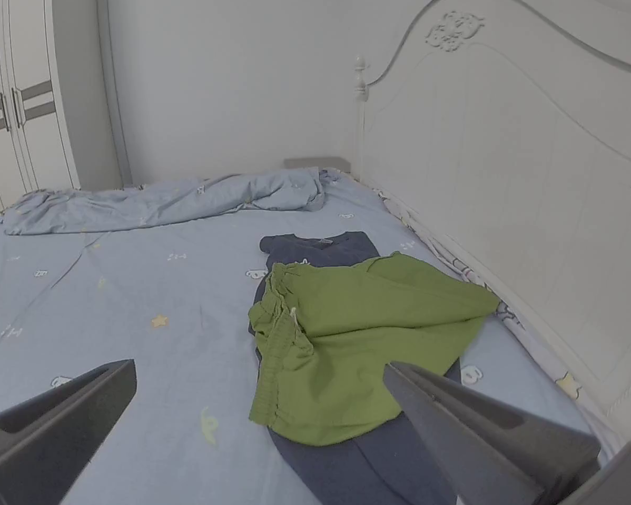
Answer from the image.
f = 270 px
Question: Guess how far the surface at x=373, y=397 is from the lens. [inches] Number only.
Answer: 12.5

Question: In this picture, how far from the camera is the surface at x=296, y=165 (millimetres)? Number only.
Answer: 1675

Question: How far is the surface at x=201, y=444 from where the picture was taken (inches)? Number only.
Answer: 10.5

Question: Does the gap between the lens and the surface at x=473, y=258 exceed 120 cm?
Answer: no

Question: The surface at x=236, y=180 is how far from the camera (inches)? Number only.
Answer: 38.4

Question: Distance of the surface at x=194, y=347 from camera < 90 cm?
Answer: yes

